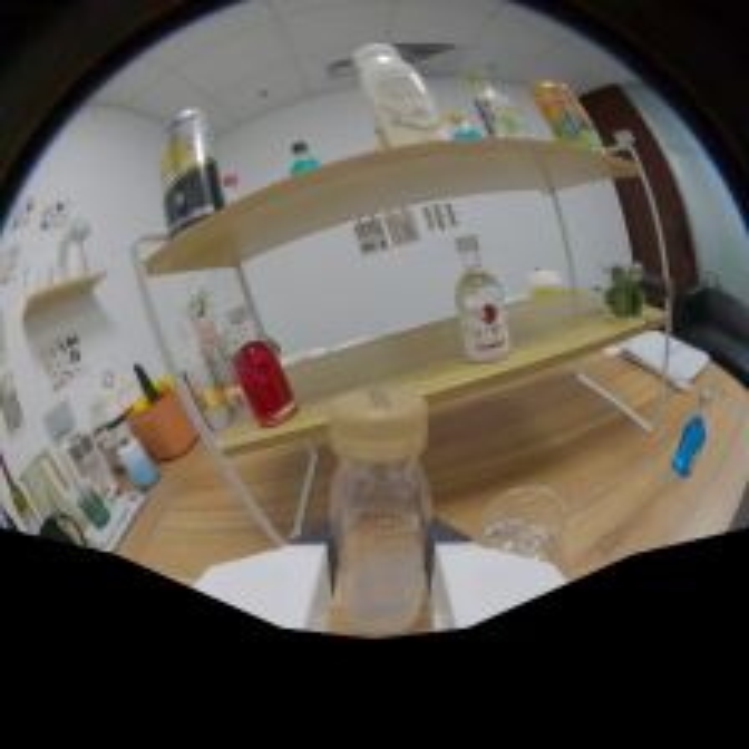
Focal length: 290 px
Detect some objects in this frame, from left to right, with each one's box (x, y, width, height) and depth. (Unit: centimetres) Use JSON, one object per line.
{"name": "blue bottle", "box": [117, 438, 43, 54], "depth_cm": 45.9}
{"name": "orange pot", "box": [127, 391, 74, 70], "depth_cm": 55.4}
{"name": "two-tier wooden shelf", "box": [134, 137, 535, 405], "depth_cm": 23.5}
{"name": "white plastic bottle", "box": [181, 348, 46, 80], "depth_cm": 65.2}
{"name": "red bottle", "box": [234, 341, 64, 87], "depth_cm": 21.5}
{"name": "blue bottle", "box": [291, 140, 30, 37], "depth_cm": 24.6}
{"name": "clear glass liquor bottle", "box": [455, 234, 57, 127], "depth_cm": 19.6}
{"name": "clear drinking glass", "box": [482, 485, 86, 87], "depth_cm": 19.5}

